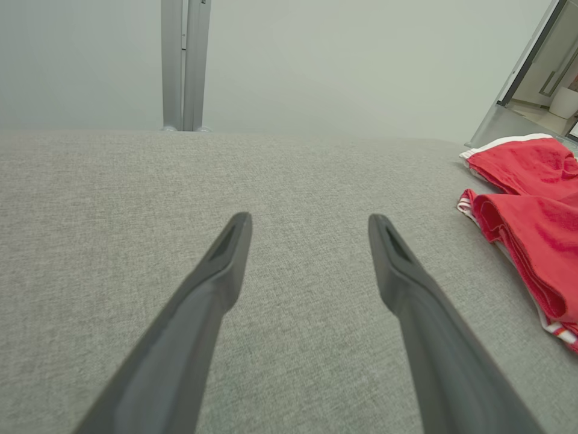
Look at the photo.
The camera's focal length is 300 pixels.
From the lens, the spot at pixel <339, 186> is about 27.9 cm away.
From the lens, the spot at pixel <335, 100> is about 71.3 cm away.
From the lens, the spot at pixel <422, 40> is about 70.1 cm away.
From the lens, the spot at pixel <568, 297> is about 19.2 cm away.
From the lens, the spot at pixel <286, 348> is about 14.6 cm away.
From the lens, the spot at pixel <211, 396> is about 12.4 cm away.
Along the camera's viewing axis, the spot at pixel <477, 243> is 25.8 cm out.
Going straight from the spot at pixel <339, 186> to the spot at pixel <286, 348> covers 17.1 cm.
